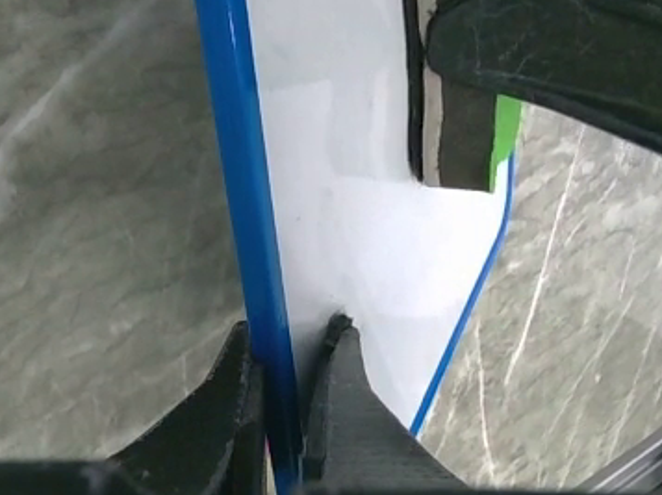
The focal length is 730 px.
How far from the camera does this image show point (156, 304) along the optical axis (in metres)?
0.240

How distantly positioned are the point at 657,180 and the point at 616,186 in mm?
38

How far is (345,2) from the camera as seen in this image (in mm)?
132

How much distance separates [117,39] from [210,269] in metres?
0.081

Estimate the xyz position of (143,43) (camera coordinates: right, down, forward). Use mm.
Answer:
(-55, -60, 214)

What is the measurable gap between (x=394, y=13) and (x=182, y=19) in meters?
0.090

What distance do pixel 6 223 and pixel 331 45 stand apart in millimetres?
123

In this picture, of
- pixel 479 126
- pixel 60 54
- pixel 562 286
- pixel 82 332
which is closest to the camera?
pixel 479 126

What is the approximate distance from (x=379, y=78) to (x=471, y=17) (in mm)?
23

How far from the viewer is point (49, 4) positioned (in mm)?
196

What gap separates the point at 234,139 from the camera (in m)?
0.106

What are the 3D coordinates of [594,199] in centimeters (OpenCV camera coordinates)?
(13.4, -2.4, 36.8)

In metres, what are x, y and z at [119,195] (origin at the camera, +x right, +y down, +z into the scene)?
(-0.065, -0.016, 0.223)

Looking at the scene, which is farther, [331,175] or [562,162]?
[562,162]

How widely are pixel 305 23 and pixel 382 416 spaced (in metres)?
0.065

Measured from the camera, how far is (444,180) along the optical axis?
0.557 feet

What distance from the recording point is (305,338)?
0.129 m

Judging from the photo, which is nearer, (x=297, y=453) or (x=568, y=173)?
(x=297, y=453)

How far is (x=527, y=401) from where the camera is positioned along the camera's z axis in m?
0.384

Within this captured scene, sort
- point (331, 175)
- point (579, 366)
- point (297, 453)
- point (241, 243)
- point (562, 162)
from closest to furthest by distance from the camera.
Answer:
point (297, 453) → point (241, 243) → point (331, 175) → point (562, 162) → point (579, 366)

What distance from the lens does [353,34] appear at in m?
0.137

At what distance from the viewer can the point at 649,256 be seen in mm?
415

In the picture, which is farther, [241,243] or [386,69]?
[386,69]
